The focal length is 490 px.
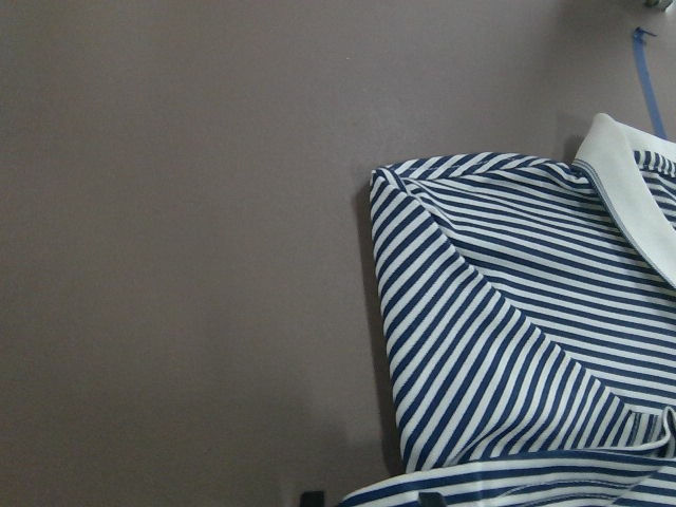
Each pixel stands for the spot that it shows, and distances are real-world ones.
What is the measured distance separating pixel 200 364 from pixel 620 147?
9.59 inches

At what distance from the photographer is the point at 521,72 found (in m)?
0.29

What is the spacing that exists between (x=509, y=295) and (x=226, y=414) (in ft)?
0.45

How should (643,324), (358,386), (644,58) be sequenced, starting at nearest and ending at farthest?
(358,386)
(643,324)
(644,58)

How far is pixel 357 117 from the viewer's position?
23.9 centimetres

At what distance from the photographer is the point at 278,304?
192mm

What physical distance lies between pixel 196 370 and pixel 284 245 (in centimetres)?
6.0

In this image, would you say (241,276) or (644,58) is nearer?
(241,276)

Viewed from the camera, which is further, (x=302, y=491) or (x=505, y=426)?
(x=505, y=426)

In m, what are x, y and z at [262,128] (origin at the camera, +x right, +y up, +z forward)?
(-0.034, 0.057, 0.219)

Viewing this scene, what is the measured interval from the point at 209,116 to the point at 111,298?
0.09 meters

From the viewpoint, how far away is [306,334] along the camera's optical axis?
19.2 cm

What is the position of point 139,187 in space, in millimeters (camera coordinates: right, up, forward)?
(-77, 27, 191)

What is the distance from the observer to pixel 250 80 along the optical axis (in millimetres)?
227

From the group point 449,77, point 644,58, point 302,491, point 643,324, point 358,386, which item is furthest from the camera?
point 644,58

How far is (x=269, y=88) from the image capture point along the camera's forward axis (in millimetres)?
229

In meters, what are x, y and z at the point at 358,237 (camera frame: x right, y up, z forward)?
(0.009, 0.008, 0.216)

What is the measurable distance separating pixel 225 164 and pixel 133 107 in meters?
0.04

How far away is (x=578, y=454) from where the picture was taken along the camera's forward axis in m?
0.19

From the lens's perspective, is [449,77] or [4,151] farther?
[449,77]

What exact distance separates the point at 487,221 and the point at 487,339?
58 millimetres

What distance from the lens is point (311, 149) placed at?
0.22 meters

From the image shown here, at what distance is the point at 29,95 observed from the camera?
190mm
